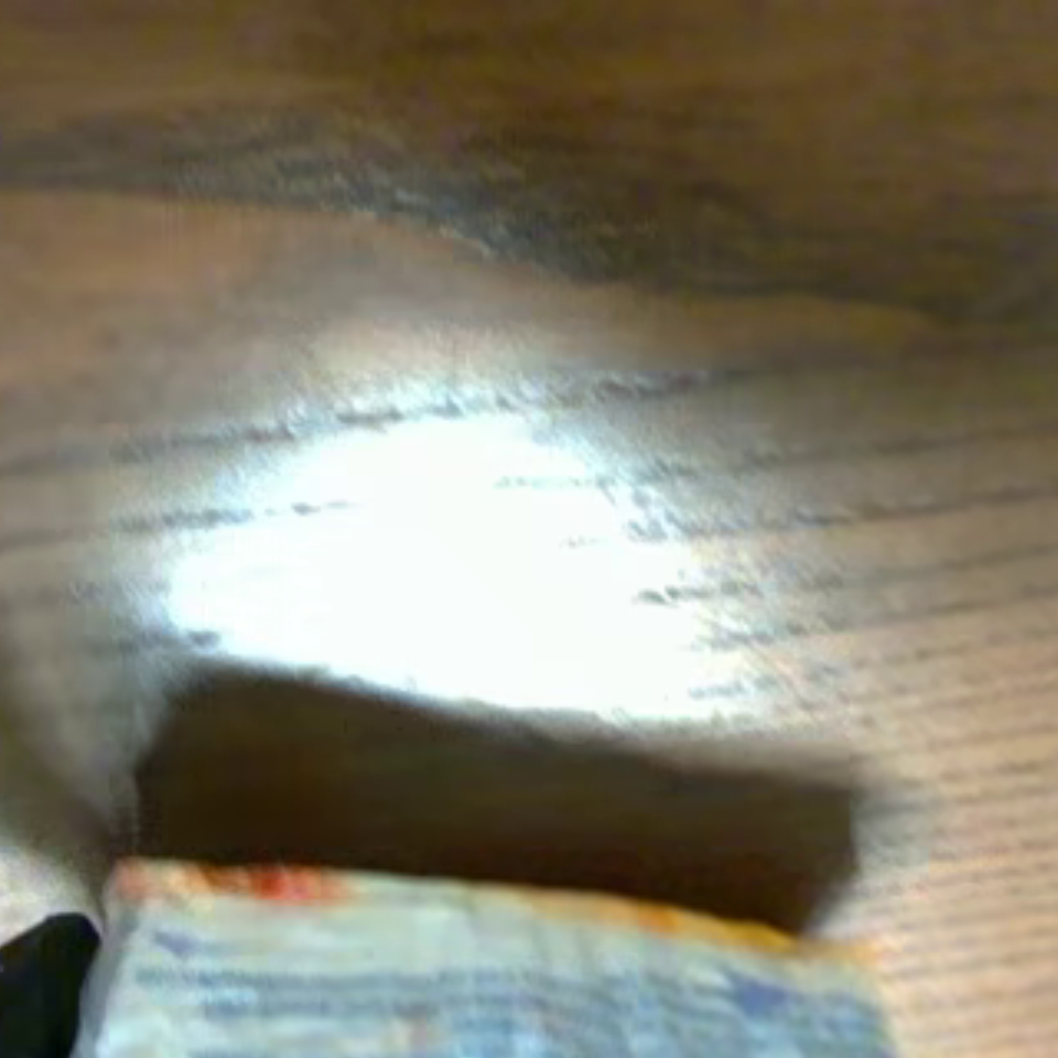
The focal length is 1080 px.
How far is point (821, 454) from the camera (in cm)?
8.6
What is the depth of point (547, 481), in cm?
8.3
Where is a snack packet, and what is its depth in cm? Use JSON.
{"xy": [362, 1029], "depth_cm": 8.5}
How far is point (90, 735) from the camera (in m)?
0.091
